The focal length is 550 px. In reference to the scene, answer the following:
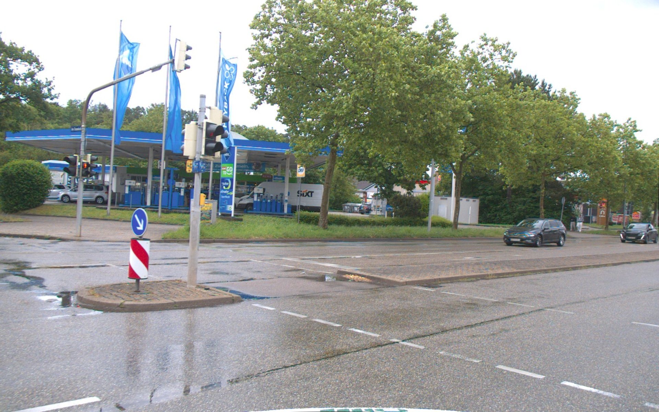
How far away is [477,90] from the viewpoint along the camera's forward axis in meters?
32.4

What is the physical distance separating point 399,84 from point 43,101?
17.7 meters

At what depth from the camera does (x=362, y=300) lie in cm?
920

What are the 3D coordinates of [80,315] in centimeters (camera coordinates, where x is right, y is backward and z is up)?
(-337, -734, -142)

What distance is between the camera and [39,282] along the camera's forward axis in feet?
30.1

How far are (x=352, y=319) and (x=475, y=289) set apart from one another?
14.0 ft

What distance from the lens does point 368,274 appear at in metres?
12.4

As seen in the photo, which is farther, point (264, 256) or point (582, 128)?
point (582, 128)

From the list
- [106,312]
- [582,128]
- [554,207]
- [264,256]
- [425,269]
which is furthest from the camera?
[554,207]

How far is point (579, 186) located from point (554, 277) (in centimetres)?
4947

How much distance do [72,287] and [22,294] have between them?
33.0 inches

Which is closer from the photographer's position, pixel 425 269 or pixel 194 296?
pixel 194 296

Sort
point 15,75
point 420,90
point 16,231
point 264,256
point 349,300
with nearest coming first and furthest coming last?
point 349,300, point 264,256, point 16,231, point 420,90, point 15,75

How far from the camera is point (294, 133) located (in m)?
28.7

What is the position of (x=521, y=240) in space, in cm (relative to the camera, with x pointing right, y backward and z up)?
(988, -2940, -189)

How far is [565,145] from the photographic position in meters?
48.0

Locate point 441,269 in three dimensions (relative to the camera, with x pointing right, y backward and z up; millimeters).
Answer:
(2640, -13769, -1590)

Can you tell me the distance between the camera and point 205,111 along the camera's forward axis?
31.2 feet

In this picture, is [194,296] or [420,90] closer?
[194,296]

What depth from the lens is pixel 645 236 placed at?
3968 cm

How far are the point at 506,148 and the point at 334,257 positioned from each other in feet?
73.7

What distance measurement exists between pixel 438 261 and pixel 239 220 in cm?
1591

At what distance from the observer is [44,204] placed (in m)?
32.2
